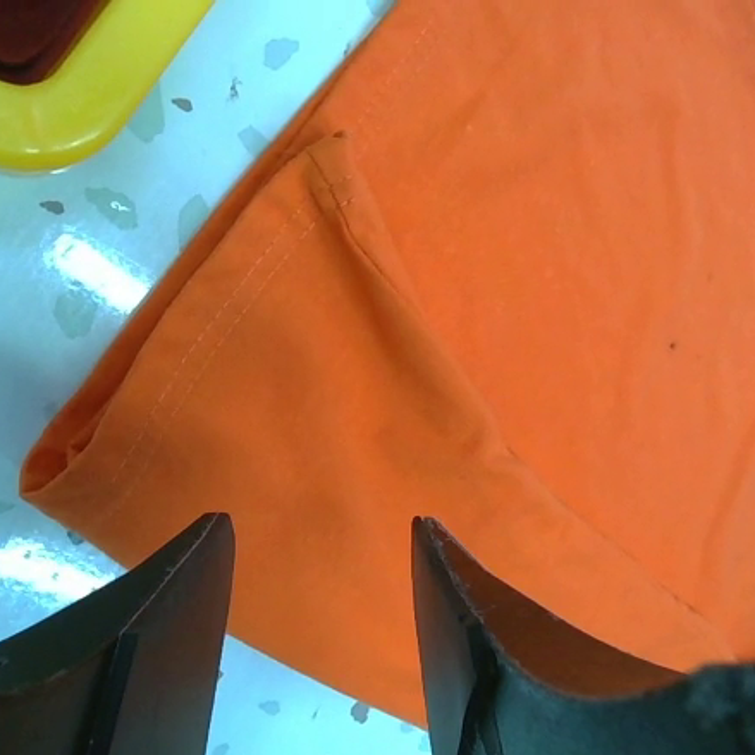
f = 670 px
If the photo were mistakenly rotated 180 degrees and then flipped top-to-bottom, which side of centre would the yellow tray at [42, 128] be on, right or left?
right
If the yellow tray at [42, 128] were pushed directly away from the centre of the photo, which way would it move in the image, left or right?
left
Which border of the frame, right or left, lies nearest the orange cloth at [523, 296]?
right
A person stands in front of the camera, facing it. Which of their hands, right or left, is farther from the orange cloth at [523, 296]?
right
